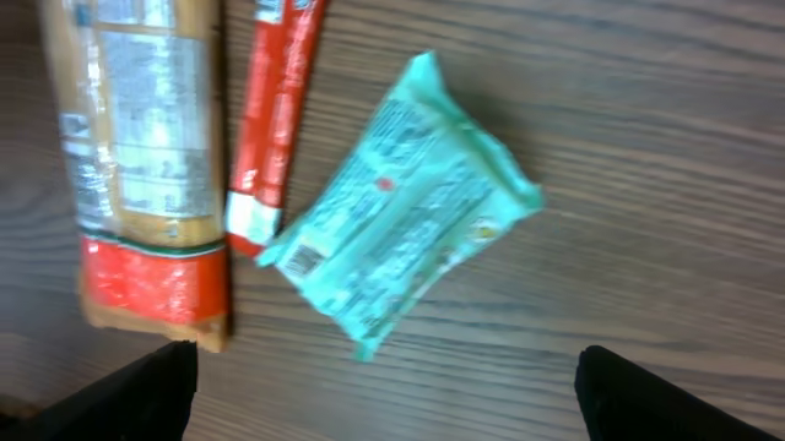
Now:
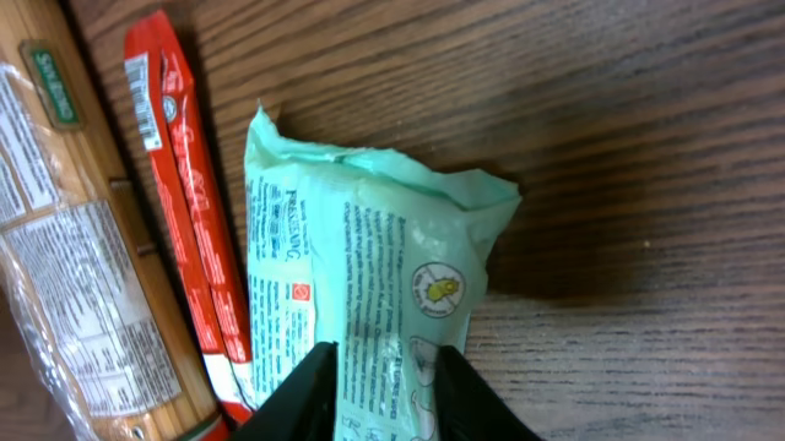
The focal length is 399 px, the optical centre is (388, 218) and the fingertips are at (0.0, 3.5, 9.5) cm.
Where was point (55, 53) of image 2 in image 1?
out of view
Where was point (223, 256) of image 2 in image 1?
[293, 126]
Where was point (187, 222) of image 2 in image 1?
[271, 89]
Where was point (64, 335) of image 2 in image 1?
[129, 137]
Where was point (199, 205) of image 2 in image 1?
[294, 82]
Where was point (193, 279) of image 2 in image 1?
[256, 133]
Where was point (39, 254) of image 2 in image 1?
[134, 63]
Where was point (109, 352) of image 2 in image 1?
[170, 164]
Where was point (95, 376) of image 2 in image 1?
[144, 179]
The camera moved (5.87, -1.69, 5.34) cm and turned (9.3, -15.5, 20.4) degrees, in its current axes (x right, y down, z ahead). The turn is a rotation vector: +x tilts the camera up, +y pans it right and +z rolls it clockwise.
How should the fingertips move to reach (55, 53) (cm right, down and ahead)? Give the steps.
In image 1: out of view, so can't triangulate
Depth by eye: about 14.6 cm
Right of the camera = (x - centre x) * depth / focal length = (55 - 388) * 14.6 / 399 = -12.2 cm
Down from the camera = (y - centre y) * depth / focal length = (53 - 218) * 14.6 / 399 = -6.0 cm
Offset = (right, down, depth) - fingertips = (-12.2, -6.0, 14.6) - (0.0, 3.5, 9.5) = (-12.2, -9.5, 5.1) cm
Between the fingers? no
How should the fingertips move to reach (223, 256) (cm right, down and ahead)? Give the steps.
In image 1: (293, 126)
Lens distortion: small
Without the rotation = (293, 126) rotated by (-9.3, 15.5, -20.4) degrees = (388, 211)
Disparity in x = 388 - 223 = 165 px
Pixels from centre = 388 - 388 = 0 px
Depth = (focal length * move right - pixels from centre * move ahead) / disparity = (399 * 5.87 - 0 * 5.34) / 165 = (2342.13 - 0) / 165 = 2342.13 / 165 = 14.2 cm
Right of the camera = (x - centre x) * depth / focal length = (223 - 388) * 14.2 / 399 = -5.9 cm
Down from the camera = (y - centre y) * depth / focal length = (256 - 218) * 14.2 / 399 = 1.4 cm
Offset = (right, down, depth) - fingertips = (-5.9, 1.4, 14.2) - (0.0, 3.5, 9.5) = (-5.9, -2.1, 4.7) cm
Between the fingers? no
